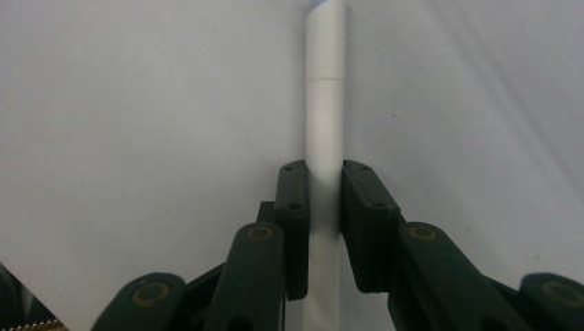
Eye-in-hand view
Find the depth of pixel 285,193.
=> 7.4 centimeters.
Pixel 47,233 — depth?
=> 10.7 centimeters.
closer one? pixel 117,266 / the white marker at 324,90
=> The white marker at 324,90.
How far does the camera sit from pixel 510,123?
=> 10.8 centimeters.
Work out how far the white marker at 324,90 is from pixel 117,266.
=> 9.8 centimeters.
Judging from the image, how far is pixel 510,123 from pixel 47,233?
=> 17.2 centimeters.
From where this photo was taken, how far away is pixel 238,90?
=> 10.3 centimeters.
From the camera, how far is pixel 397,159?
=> 10.8 centimeters.
